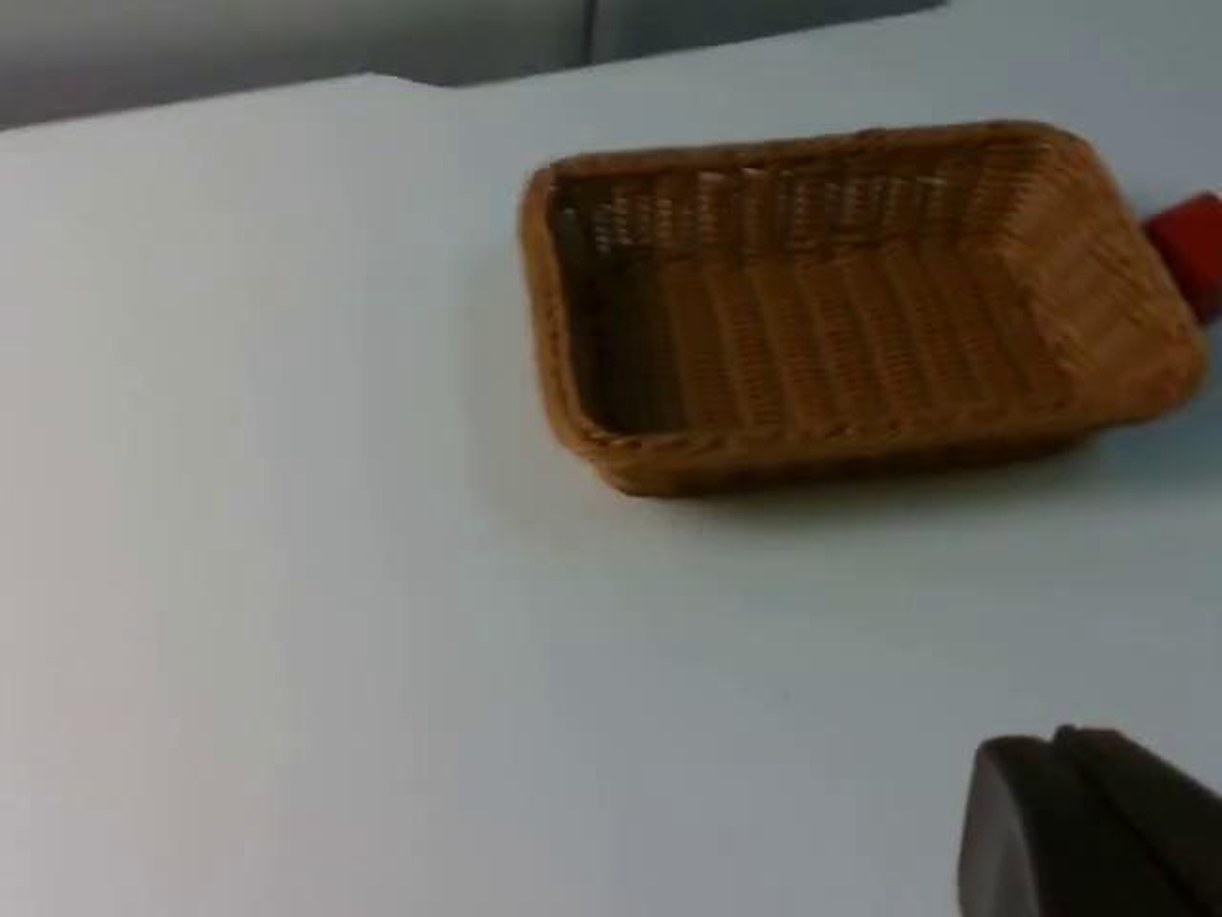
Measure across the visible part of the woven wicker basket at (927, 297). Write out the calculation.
Real size ≈ 28.3 cm
Opposite edges: (537, 334), (1164, 271)
Size in the image = √((1164 - 537)² + (334 - 271)²) = 630 px
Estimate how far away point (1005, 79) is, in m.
0.716
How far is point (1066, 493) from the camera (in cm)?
53.4
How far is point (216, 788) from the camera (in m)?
0.439
